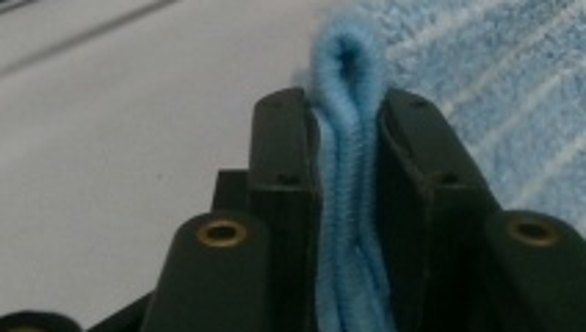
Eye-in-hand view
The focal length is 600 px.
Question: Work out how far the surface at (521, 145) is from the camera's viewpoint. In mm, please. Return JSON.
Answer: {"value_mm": 133}

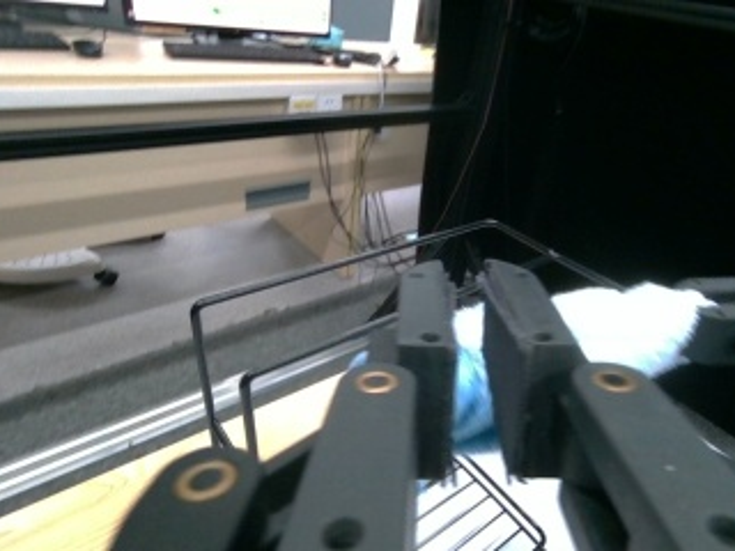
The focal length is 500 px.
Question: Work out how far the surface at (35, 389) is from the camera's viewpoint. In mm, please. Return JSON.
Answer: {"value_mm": 1327}

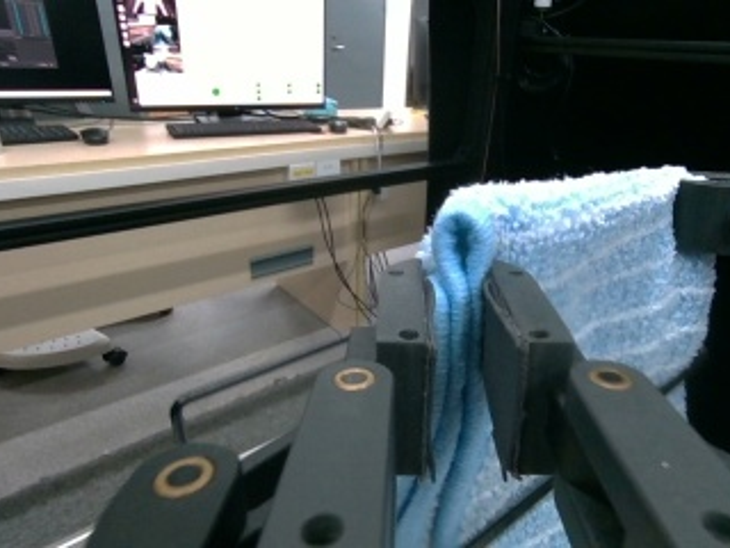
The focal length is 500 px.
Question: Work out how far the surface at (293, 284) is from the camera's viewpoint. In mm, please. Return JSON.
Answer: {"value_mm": 2087}

